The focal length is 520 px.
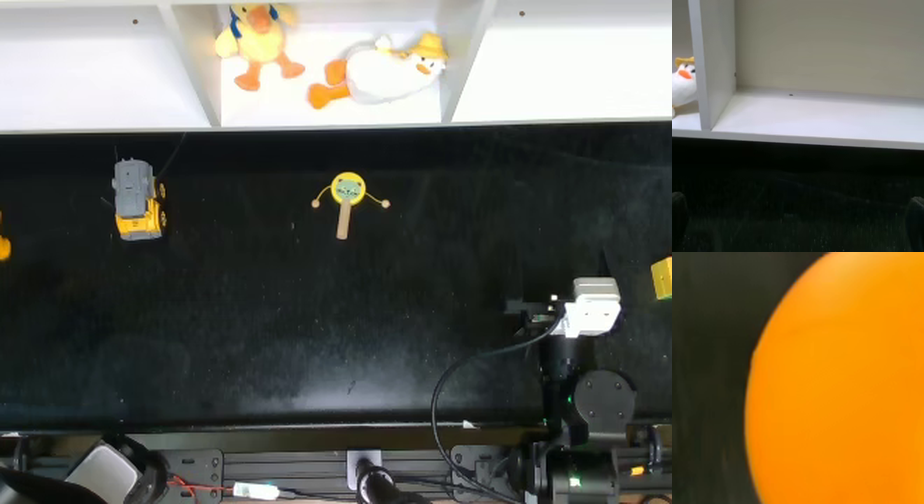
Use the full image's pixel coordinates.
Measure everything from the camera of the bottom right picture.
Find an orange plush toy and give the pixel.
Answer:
[923, 428]

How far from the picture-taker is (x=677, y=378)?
30.5cm

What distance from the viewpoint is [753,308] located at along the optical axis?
12.02 inches

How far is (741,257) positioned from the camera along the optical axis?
316 millimetres

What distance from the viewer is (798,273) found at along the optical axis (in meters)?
0.305
